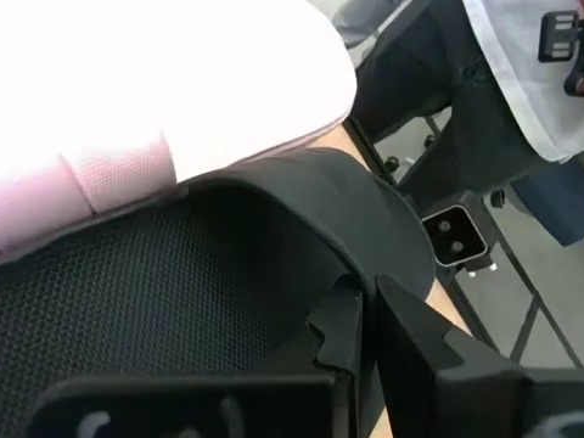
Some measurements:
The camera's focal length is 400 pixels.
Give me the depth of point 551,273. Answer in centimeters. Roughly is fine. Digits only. 197
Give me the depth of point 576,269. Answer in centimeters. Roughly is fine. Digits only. 215
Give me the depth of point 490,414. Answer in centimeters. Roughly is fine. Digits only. 4
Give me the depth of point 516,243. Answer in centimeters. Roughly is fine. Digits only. 187
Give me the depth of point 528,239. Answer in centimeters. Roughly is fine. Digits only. 195
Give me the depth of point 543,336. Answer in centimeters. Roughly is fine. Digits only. 172
